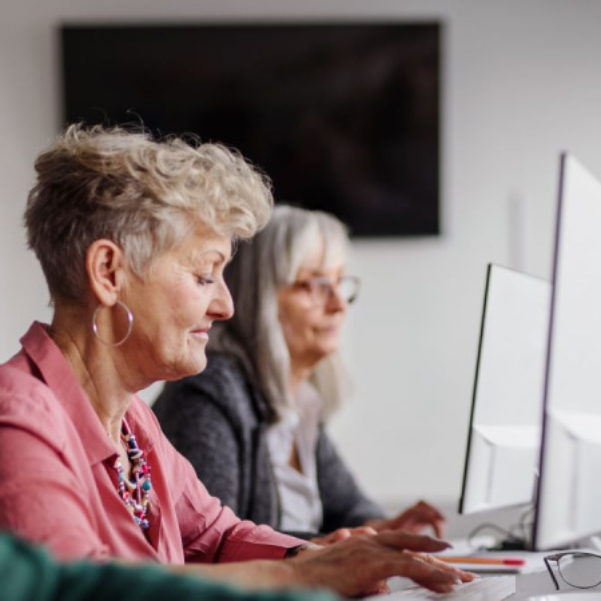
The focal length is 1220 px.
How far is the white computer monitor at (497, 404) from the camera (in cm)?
184.6
